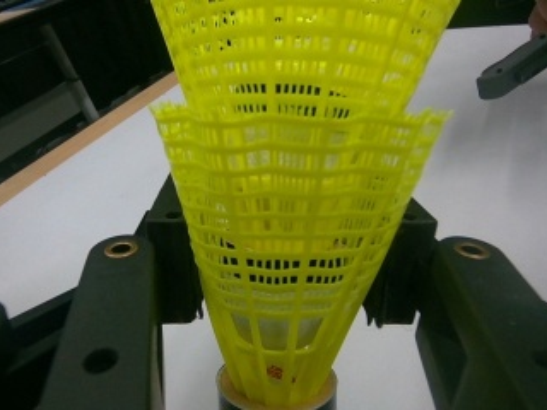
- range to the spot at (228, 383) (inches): 4
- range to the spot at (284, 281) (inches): 3
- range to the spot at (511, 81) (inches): 9
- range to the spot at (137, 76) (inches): 94
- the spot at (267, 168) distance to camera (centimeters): 6
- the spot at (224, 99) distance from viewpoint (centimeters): 6
